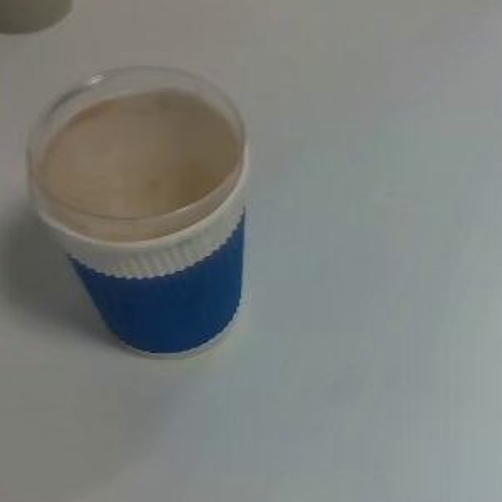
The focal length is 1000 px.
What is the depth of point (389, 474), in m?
0.369
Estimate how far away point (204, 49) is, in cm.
51.0
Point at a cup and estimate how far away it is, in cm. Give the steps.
Pixel: (139, 154)
Edges: (138, 67), (138, 350)
Span in pixels = 350 − 67 = 283 px
Real span ≈ 10.6 cm
Distance = focal length × real span ÷ span in pixels = 1000 × 10.6 ÷ 283 = 37.5 cm
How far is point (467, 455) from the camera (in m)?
0.375
